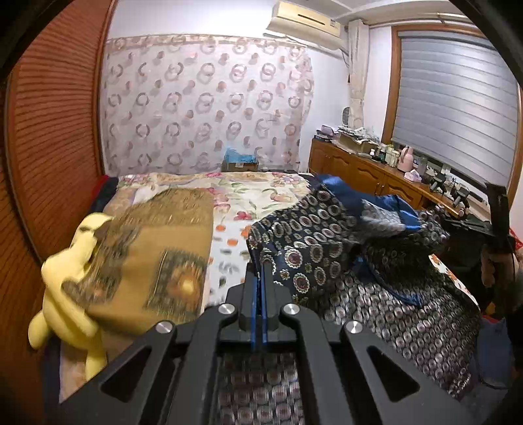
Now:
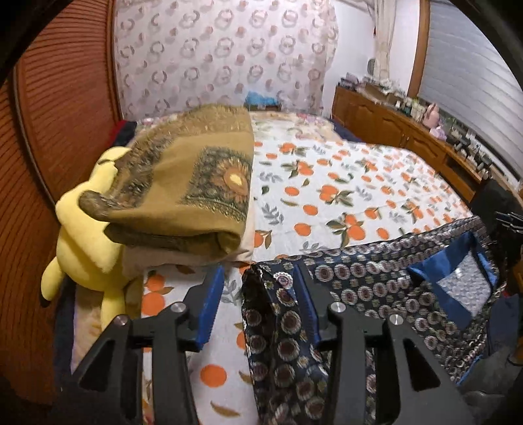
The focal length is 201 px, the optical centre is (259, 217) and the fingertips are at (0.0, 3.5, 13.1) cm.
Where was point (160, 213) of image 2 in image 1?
[126, 319]
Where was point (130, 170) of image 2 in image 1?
[104, 257]
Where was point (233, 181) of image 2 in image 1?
[185, 290]
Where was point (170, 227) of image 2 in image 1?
[134, 329]
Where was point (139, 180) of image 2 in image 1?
[110, 273]
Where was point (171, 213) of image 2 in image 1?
[133, 320]
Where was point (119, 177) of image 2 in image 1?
[96, 257]
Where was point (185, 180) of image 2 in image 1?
[146, 285]
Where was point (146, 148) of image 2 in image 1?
[117, 236]
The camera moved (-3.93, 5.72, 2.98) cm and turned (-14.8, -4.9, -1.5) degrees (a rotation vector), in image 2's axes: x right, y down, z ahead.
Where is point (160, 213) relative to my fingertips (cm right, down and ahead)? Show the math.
Same point in image 1: (126, 319)
Lens distortion: too large to triangulate
Depth ≈ 15.0 cm
Right of the camera ≈ -8.1 cm
Down from the camera ≈ -0.3 cm
From the fingertips = (right, down, depth) - fingertips = (-8.1, -0.3, 15.0) - (0.0, 3.5, 13.1) = (-8.1, -3.8, 1.9) cm
Is that point where the fingertips would close? no
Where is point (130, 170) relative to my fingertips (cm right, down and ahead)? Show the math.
Same point in image 1: (104, 257)
Lens distortion: too large to triangulate
Depth ≈ 23.3 cm
Right of the camera ≈ -18.0 cm
Down from the camera ≈ -6.5 cm
From the fingertips = (right, down, depth) - fingertips = (-18.0, -6.5, 23.3) - (0.0, 3.5, 13.1) = (-18.0, -10.0, 10.2) cm
Is that point where the fingertips would close? no
